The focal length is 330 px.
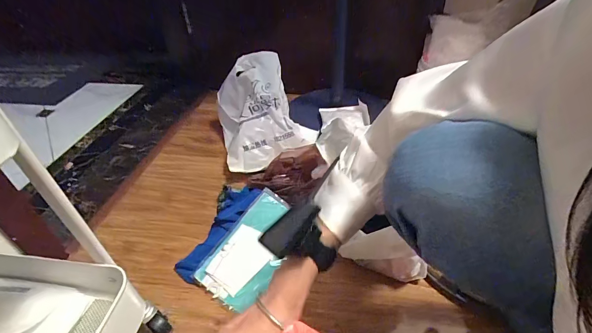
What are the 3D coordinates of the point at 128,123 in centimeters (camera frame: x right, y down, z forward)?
(-53.5, -13.6, 104.6)

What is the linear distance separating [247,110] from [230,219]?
0.30 meters

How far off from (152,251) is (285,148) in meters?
0.38

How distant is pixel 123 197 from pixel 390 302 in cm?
65.7

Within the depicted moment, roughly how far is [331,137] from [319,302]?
294 mm

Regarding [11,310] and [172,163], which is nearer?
[11,310]

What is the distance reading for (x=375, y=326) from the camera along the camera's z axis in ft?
1.79

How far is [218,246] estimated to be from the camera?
0.62 meters

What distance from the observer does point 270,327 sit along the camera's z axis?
337 millimetres

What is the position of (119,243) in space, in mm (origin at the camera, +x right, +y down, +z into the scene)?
(-374, 164, 694)

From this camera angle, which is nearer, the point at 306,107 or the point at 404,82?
the point at 404,82

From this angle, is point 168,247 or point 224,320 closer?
point 224,320

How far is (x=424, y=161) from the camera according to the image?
10.00 inches

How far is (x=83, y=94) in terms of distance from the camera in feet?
4.02

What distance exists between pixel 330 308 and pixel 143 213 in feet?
1.59

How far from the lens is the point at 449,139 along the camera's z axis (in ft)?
0.84

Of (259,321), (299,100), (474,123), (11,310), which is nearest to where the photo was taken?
(474,123)

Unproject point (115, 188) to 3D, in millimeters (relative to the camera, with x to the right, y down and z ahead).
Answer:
(-458, 57, 828)

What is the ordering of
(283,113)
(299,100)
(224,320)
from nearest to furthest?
(224,320)
(283,113)
(299,100)

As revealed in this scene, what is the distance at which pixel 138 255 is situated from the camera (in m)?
0.67

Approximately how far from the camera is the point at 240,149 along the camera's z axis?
31.81 inches

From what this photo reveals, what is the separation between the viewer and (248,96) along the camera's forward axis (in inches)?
33.77

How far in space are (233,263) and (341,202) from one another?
1.081 feet
